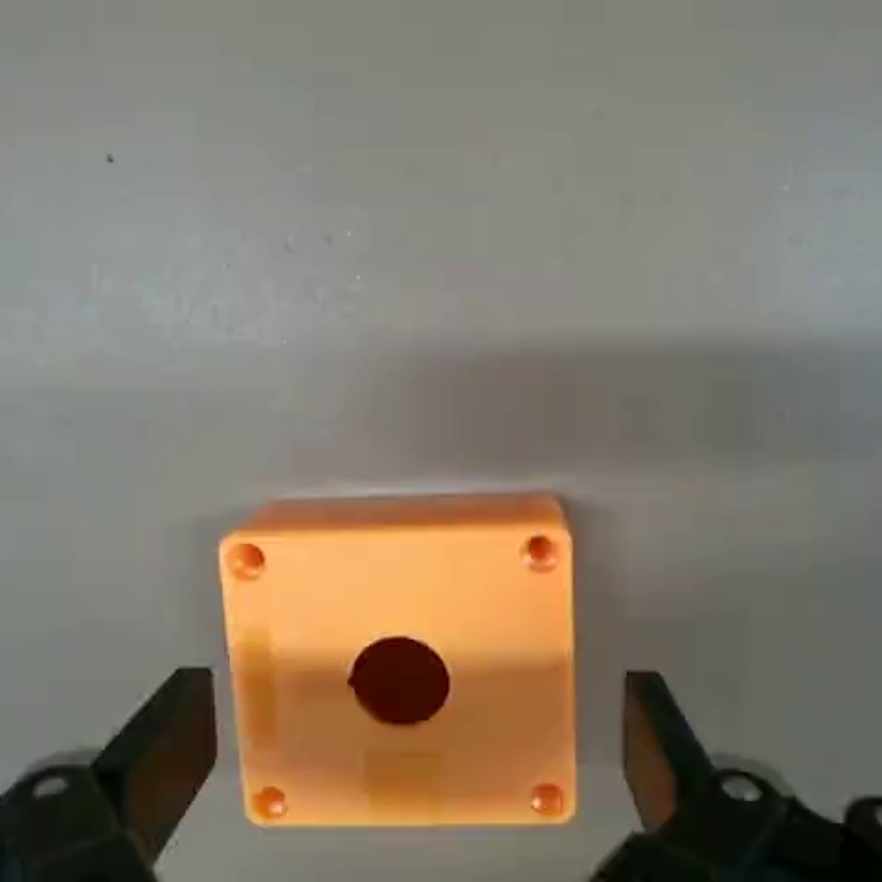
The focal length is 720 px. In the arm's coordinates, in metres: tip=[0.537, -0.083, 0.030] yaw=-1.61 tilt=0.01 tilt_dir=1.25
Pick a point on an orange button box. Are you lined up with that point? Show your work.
Orange button box: pixel (399, 653)
Going straight down, the gripper lands at: (424, 672)
Error right in the picture ≈ -0.005 m
Error up in the picture ≈ 0.005 m
Picture right, in the arm's axes = (cos(yaw), sin(yaw)) = (cos(-1.61), sin(-1.61)) = (-0.039, -0.999)
Picture up, in the arm's axes = (-sin(yaw), cos(yaw)) = (0.999, -0.039)
Move = error right × picture right + error up × picture up = -0.005 × (-0.039, -0.999) + 0.005 × (0.999, -0.039) = (0.005, 0.005) m
Goal = tip + move = (0.537, -0.083) + (0.005, 0.005) = (0.542, -0.078) m
Length of the move = √(0.005² + 0.005²) = 0.007 m
Lined up (within 0.02 m)? 0.007 < 0.02, so yes
